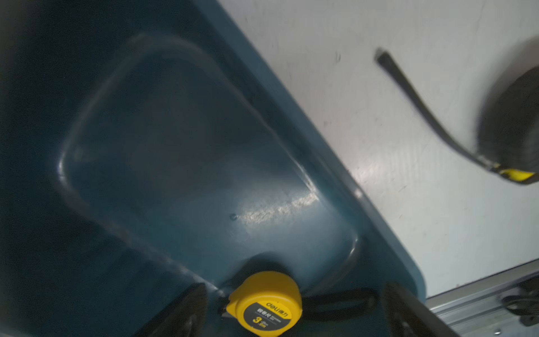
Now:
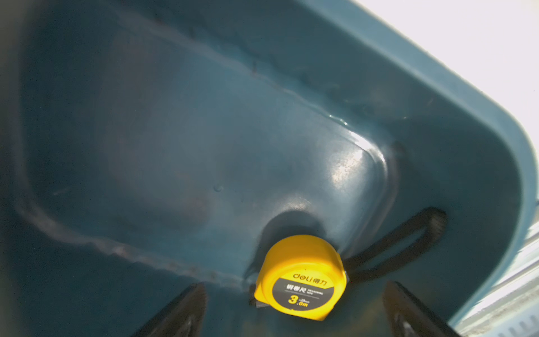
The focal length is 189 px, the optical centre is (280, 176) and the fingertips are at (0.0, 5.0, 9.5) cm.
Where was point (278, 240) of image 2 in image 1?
[260, 271]
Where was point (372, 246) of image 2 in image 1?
[323, 295]
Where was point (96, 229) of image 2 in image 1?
[110, 210]
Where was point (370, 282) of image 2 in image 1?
[316, 322]
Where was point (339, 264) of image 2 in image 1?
[300, 303]
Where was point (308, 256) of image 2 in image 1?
[281, 292]
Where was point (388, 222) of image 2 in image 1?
[340, 282]
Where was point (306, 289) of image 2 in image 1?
[270, 315]
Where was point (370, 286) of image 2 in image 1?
[316, 325]
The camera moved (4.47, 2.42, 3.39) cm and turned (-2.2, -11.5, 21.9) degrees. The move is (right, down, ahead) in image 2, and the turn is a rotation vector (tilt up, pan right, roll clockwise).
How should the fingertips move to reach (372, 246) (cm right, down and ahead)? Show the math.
In image 1: (323, 295)
Lens distortion: small, but non-square pixels can throw off triangulation
Depth ≈ 13.5 cm
Right of the camera ≈ 6.5 cm
Down from the camera ≈ 4.7 cm
Offset = (right, down, depth) − fingertips = (6.5, 4.7, 13.5) − (0.0, 5.0, 9.5) = (6.5, -0.3, 4.0) cm
Would closing now pinch that exact spot? no
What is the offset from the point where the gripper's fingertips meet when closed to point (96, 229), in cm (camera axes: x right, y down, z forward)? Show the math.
In image 1: (110, 210)
Lens distortion: small
With the camera's turn undone = (110, 210) rotated by (2.2, 11.5, -21.9) degrees = (188, 245)
Shift in x = 188 − 96 = 92 px
Pixels from centre = 188 − 280 = -92 px
Depth = (focal length × move right − pixels from centre × move ahead) / shift = (189 × 4.47 − (-92) × 3.39) / 92 = (844.83 − (-311.88)) / 92 = 1156.71 / 92 = 12.6 cm
Right of the camera ≈ -12.4 cm
Down from the camera ≈ 3.3 cm
Offset = (right, down, depth) − fingertips = (-12.4, 3.3, 12.6) − (0.0, 5.0, 9.5) = (-12.4, -1.7, 3.1) cm
Would closing now pinch that exact spot? no
